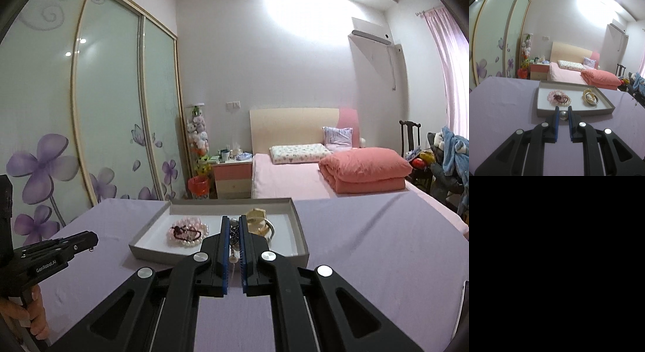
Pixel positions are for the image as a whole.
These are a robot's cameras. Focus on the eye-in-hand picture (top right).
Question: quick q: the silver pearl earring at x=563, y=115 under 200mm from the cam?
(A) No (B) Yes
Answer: B

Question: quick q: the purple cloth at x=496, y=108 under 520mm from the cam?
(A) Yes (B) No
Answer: A

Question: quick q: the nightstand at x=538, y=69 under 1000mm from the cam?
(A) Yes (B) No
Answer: B

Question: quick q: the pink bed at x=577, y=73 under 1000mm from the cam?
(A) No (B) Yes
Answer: A

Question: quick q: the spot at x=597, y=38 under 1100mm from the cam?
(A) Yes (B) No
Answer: B

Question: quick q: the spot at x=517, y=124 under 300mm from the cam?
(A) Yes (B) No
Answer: A

